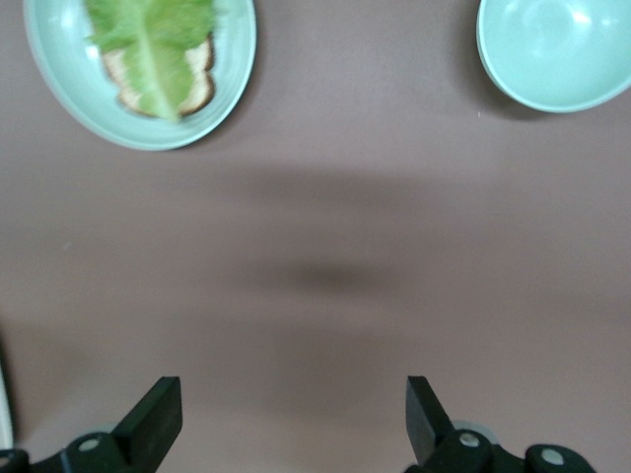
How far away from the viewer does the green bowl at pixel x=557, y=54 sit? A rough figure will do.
Roughly 322 mm from the viewpoint.

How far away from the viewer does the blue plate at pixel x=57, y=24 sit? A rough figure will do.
Roughly 341 mm from the viewpoint.

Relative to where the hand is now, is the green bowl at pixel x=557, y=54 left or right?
Pretty sure it's right.

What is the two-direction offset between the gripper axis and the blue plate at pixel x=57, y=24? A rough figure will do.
Translate 225 mm left and 241 mm up.

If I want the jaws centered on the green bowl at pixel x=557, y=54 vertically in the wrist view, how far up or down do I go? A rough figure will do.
Roughly 206 mm up.

